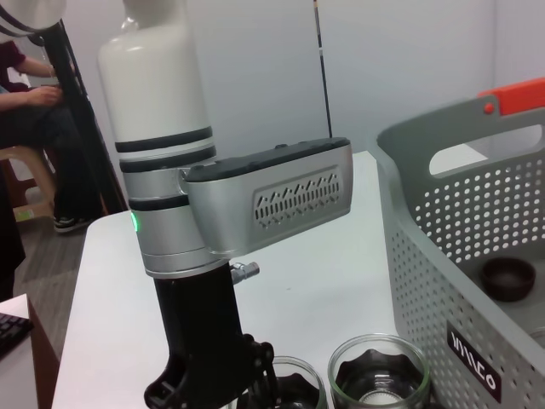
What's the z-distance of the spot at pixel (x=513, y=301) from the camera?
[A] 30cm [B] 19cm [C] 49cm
[C] 49cm
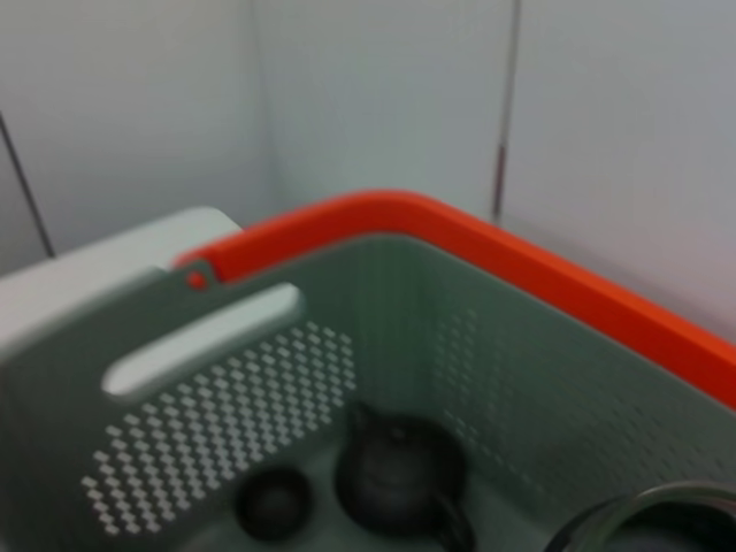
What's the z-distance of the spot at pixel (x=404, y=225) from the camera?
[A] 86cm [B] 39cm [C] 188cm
[B] 39cm
